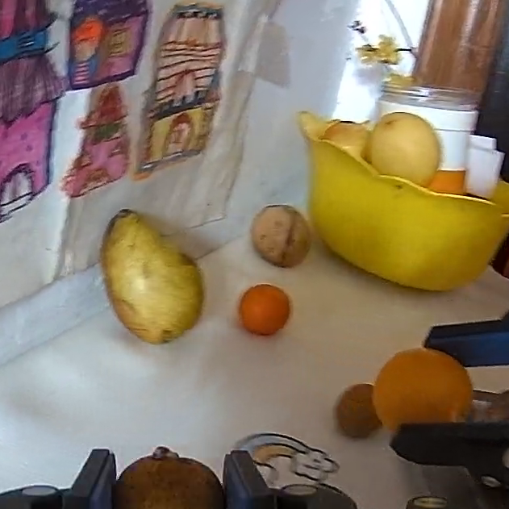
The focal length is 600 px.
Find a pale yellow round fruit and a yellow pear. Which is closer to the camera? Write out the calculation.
Pale yellow round fruit: pixel (402, 148), depth ≈ 37.1 cm
Yellow pear: pixel (152, 280), depth ≈ 31.0 cm
Compare the depths: 31.0 < 37.1
Closer: yellow pear
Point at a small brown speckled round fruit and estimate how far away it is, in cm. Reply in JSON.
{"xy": [169, 502], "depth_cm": 13.9}
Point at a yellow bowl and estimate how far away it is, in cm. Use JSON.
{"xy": [411, 236], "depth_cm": 41.2}
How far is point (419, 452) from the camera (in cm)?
17.2
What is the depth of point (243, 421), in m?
0.292
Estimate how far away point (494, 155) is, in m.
0.460
